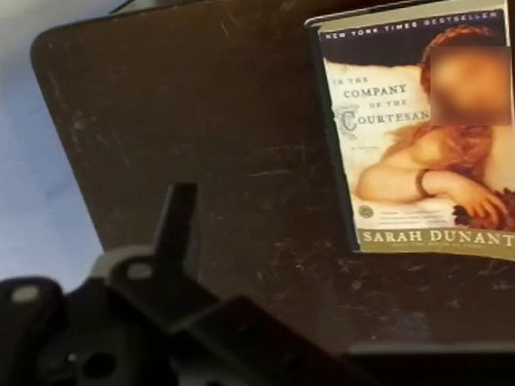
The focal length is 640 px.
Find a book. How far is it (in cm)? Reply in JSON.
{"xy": [412, 66], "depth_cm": 47.8}
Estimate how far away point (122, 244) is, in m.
0.685
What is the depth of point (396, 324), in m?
0.641
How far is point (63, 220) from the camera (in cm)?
104.0
